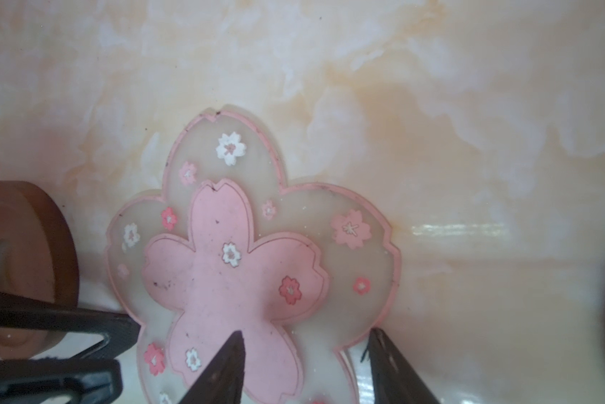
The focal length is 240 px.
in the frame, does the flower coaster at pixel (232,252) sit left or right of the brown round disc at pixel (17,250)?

Right.

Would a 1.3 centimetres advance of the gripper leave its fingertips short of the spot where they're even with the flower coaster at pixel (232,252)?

Yes.

